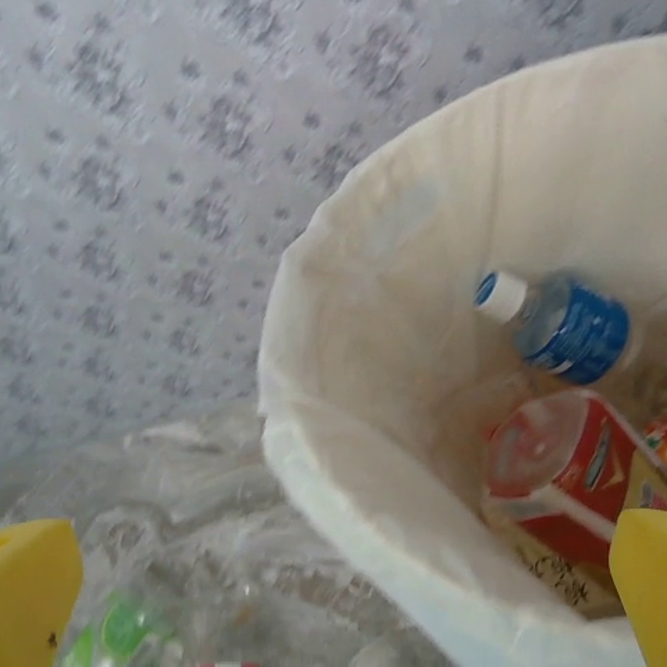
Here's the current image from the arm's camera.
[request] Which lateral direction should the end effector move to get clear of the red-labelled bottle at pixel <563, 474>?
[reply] left
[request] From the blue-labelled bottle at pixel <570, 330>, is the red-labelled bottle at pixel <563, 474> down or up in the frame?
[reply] down
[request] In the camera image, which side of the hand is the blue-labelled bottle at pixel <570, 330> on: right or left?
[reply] right
